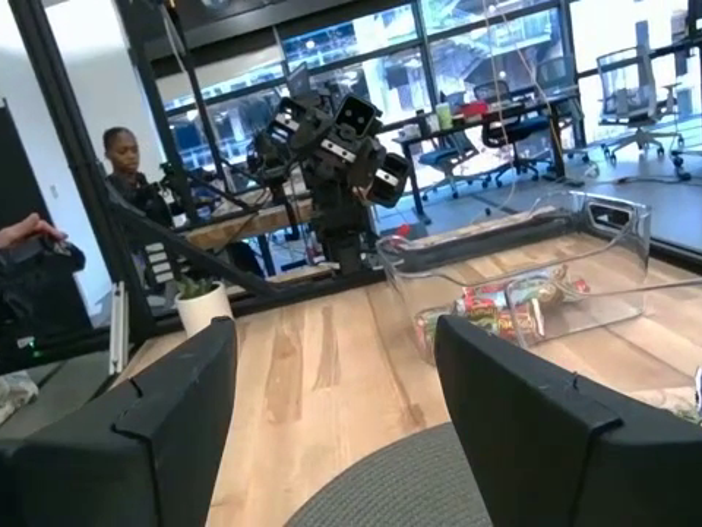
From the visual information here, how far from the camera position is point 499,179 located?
4597 millimetres

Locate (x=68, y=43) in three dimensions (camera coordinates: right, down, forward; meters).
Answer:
(-2.075, -1.619, 3.278)

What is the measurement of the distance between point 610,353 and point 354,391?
0.783ft

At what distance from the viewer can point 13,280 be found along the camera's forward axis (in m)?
0.754

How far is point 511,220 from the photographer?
0.899 m

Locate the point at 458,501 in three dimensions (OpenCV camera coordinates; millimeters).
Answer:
(72, 160, 328)

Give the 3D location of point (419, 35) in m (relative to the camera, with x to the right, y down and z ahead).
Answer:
(0.625, -2.125, 4.515)

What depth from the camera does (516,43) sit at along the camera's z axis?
176.27 inches

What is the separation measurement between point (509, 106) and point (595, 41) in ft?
2.767

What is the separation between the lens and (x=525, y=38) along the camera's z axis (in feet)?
14.648

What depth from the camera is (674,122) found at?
4.303 m

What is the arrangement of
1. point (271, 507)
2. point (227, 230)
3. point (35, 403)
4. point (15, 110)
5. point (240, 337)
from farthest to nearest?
1. point (15, 110)
2. point (35, 403)
3. point (227, 230)
4. point (240, 337)
5. point (271, 507)

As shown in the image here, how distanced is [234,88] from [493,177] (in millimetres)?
2588

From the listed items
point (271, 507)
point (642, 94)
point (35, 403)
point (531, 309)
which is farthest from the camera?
point (642, 94)

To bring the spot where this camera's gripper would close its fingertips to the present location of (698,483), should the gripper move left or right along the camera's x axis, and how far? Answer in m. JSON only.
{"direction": "right", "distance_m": 0.033}

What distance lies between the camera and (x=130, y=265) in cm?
74.1

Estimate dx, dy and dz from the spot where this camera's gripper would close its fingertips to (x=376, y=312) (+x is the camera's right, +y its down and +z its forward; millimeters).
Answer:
(34, 49, 556)

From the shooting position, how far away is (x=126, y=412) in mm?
62

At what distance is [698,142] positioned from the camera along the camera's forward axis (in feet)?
13.963

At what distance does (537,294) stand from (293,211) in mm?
1341

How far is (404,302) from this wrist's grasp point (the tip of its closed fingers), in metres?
0.410

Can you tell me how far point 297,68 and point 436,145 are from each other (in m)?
1.495

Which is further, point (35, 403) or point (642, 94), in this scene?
point (642, 94)

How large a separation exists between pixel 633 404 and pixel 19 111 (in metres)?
3.912

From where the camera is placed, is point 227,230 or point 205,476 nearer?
point 205,476

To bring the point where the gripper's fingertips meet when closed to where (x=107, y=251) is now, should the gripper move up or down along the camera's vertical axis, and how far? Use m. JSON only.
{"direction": "up", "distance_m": 0.038}

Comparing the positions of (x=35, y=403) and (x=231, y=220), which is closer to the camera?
(x=231, y=220)
